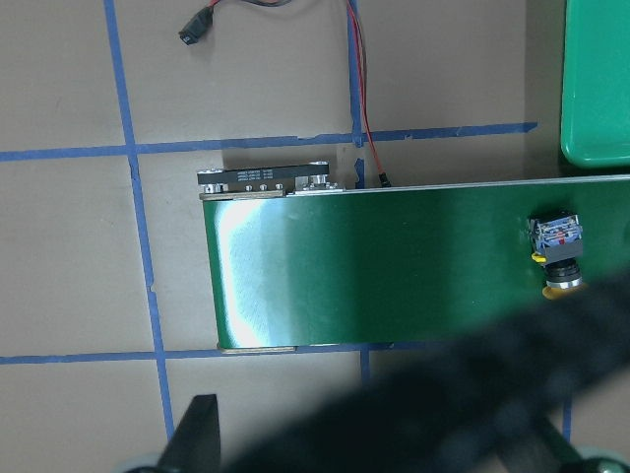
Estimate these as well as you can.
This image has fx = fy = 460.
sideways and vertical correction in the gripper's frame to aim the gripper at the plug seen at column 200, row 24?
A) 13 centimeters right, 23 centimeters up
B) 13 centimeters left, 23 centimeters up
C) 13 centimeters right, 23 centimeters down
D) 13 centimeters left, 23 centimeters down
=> B
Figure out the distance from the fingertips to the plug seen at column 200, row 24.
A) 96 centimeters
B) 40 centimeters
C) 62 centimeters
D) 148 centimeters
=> B
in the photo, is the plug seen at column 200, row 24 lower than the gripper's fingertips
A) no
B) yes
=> A
